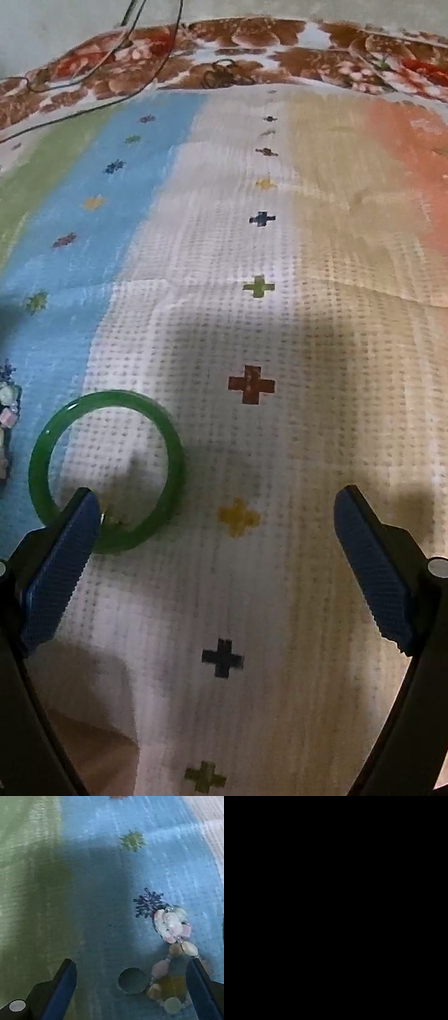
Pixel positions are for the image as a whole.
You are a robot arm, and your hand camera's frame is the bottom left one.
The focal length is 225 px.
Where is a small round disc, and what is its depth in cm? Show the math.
Position in the image: (133, 980)
Opposite edges: (124, 992), (143, 970)
Size in pixels = sqrt((143 - 124)^2 + (992 - 970)^2) = 29 px
Physical size: about 1.8 cm
Distance = focal length * physical size / size in pixels = 225 * 1.8 / 29 = 14.0 cm
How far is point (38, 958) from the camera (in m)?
0.14
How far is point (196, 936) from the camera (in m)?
0.15
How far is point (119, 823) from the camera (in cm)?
18.3
